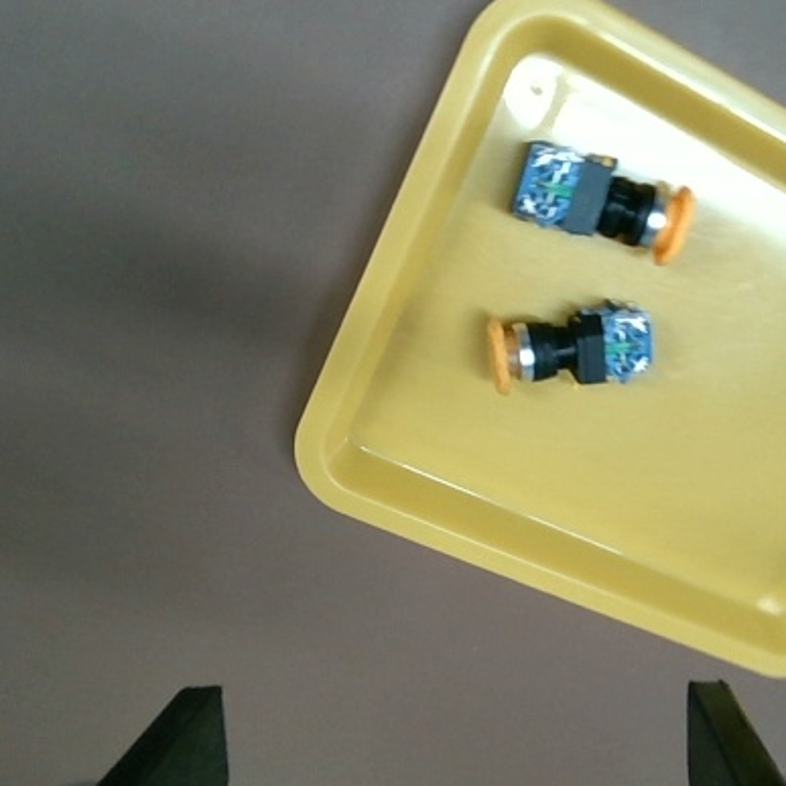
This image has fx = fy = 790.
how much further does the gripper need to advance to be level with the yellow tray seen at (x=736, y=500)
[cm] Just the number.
28

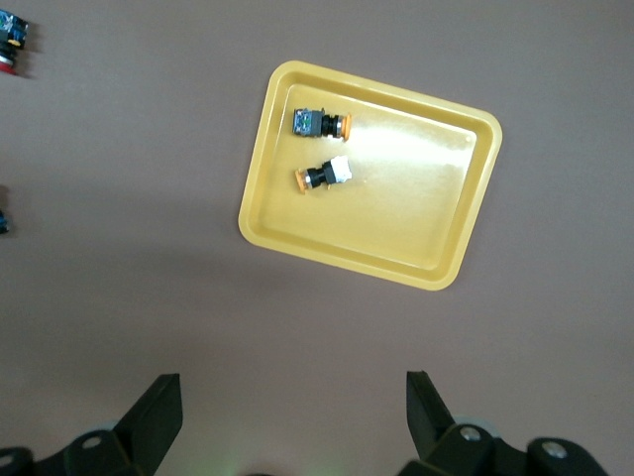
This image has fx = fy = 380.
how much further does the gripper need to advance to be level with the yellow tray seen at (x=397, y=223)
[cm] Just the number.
42

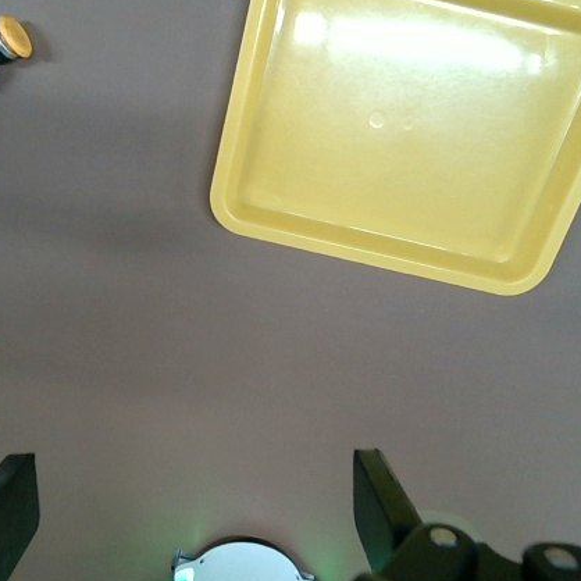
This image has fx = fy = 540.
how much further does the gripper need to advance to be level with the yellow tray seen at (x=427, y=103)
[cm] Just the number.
35

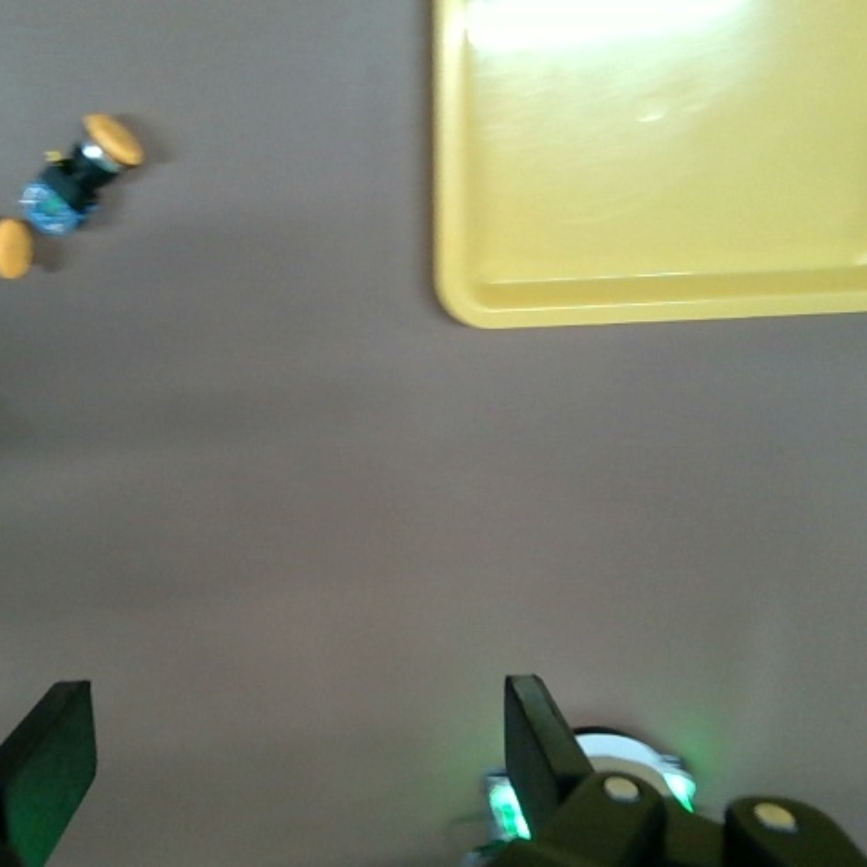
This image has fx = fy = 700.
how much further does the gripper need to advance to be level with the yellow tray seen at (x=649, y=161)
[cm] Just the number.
31

